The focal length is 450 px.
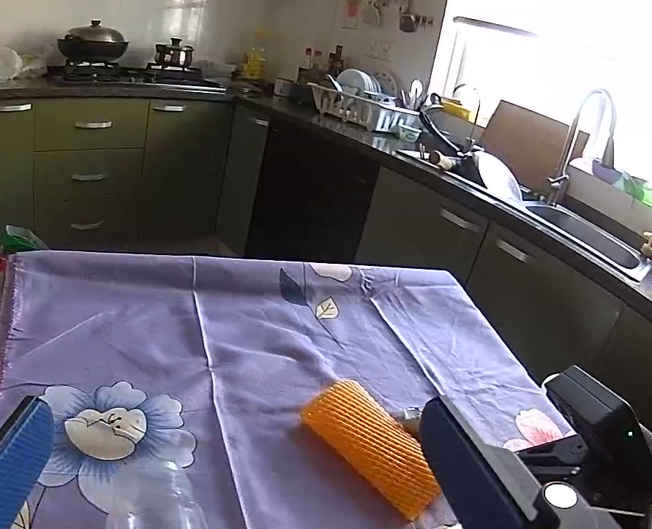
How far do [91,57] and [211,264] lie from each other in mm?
1577

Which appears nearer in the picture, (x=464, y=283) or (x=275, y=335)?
(x=275, y=335)

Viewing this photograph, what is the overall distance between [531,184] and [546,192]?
0.088 metres

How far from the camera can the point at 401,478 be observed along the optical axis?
32.7 cm

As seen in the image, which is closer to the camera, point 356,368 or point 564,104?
point 356,368

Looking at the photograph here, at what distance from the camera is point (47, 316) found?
399mm

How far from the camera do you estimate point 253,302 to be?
21.20 inches

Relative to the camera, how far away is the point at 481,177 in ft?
4.043

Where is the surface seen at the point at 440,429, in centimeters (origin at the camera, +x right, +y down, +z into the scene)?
(3.0, 4.0, 10.3)

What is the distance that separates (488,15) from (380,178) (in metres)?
0.958

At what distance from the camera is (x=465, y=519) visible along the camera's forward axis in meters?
0.086

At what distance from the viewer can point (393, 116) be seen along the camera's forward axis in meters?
1.646

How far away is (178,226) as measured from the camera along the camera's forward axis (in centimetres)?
196.8

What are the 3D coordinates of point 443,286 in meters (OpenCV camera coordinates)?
(0.184, 0.033, 0.682)

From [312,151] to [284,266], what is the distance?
104.4 centimetres

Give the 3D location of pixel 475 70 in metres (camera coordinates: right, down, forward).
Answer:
(0.658, -0.801, 1.701)

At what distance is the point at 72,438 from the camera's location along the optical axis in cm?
28.1

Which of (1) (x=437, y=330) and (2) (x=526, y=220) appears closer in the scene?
(1) (x=437, y=330)

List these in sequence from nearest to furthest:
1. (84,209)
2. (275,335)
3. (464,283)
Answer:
(275,335) → (464,283) → (84,209)

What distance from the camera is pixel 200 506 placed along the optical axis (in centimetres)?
27.7

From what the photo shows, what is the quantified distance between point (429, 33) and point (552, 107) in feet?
2.023

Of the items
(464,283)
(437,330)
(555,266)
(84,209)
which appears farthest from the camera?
(84,209)

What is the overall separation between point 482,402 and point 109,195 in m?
1.674
